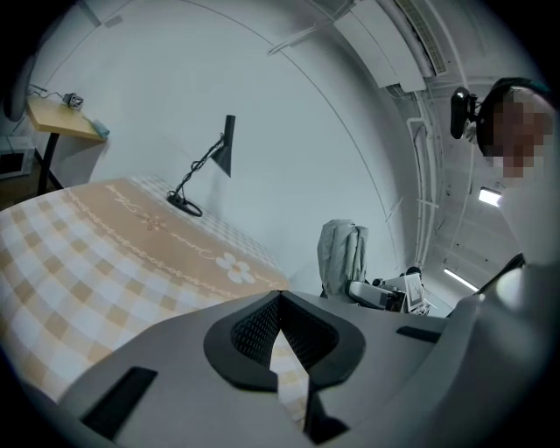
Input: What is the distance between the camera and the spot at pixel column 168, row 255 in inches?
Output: 11.6
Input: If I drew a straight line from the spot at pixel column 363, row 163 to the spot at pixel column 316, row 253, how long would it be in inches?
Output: 45.2
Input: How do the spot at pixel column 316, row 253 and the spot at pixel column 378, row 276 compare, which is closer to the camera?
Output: spot at pixel column 316, row 253
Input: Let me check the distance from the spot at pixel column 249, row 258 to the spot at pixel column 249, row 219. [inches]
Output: 16.6
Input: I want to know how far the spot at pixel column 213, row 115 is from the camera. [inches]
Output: 27.0
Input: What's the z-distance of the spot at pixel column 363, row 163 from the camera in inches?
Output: 49.4
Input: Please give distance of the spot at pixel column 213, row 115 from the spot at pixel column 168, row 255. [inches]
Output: 36.4
